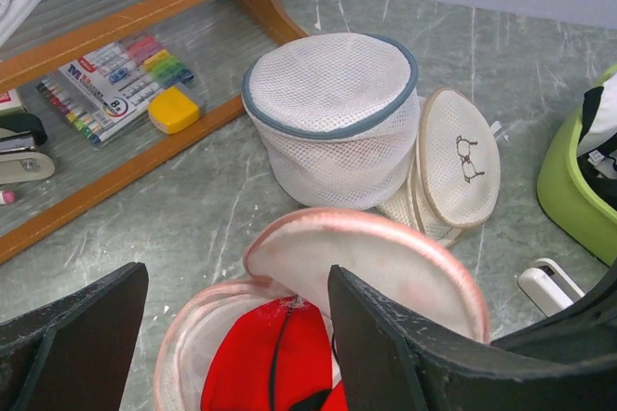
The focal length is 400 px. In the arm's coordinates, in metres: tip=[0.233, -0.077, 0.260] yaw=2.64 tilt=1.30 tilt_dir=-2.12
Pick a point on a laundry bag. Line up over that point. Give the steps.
Laundry bag: at (273, 304)
Going straight down, the gripper lands at: (200, 345)
Offset right in the image ≈ 0.061 m
Offset up in the image ≈ 0.035 m
Image right, in the arm's axes = (cos(yaw), sin(yaw)) = (cos(2.64), sin(2.64)) = (-0.877, 0.481)
Image up, in the arm's axes = (-sin(yaw), cos(yaw)) = (-0.481, -0.877)
Move = offset right × image right + offset up × image up = 0.061 × (-0.877, 0.481) + 0.035 × (-0.481, -0.877) = (-0.070, -0.001) m
Target = tip + move = (0.233, -0.077) + (-0.070, -0.001) = (0.163, -0.078) m
Length of the move = √((-0.070)² + (-0.001)²) = 0.070 m
Lined up before the move (within 0.02 m)? 0.070 ≥ 0.02, so no
